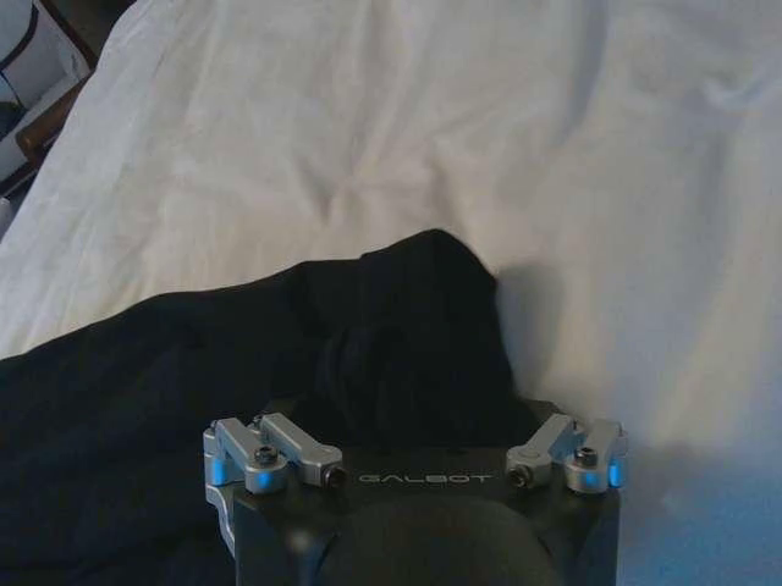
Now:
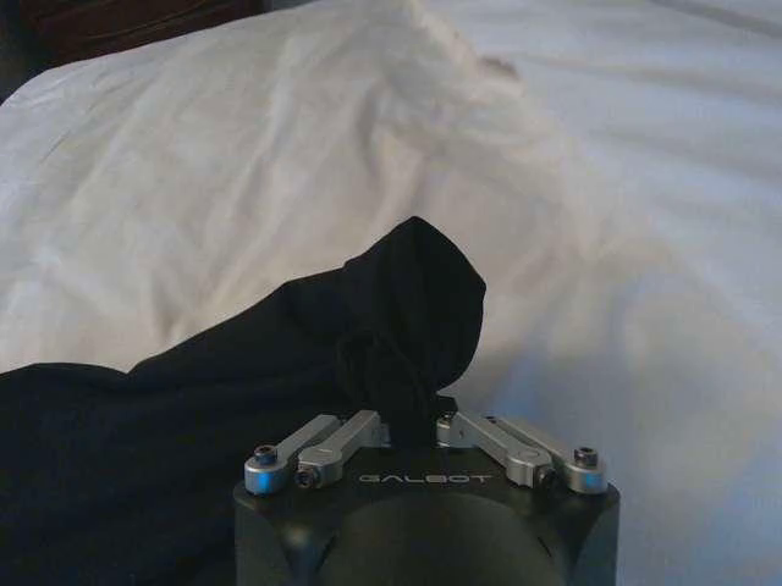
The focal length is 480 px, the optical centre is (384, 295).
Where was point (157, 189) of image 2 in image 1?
[268, 70]
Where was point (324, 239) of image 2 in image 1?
[485, 56]
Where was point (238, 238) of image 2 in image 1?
[376, 89]
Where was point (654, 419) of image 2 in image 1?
out of view
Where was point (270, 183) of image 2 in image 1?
[395, 18]
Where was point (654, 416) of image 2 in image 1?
out of view
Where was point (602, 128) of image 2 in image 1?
out of view
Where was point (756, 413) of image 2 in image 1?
out of view
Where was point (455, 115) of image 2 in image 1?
out of view
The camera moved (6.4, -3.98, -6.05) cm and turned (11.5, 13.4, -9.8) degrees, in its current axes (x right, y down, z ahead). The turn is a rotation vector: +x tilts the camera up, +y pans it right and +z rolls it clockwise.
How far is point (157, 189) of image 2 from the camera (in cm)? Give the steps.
In image 1: (268, 70)
Lens distortion: small
Without the rotation = (268, 70) rotated by (-11.5, -13.4, 9.8) degrees = (188, 141)
Shift in y = 141 − 189 = -48 px
Pixels from centre = 141 − 295 = -154 px
Depth = (focal length × move down − pixels from centre × move ahead) / shift = (480 × (-3.98) − (-154) × (-6.05)) / (-48) = (-1910.4 − 931.7) / (-48) = -2842.1 / (-48) = 59.2 cm
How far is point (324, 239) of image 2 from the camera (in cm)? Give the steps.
In image 1: (485, 56)
Lens distortion: small
Without the rotation = (485, 56) rotated by (-11.5, -13.4, 9.8) degrees = (396, 180)
Shift in x = 396 − 324 = 72 px
Pixels from centre = 396 − 384 = 12 px
Depth = (focal length × move right − pixels from centre × move ahead) / shift = (480 × 6.4 − 12 × (-6.05)) / 72 = (3072 − (-72.6)) / 72 = 3144.6 / 72 = 43.7 cm
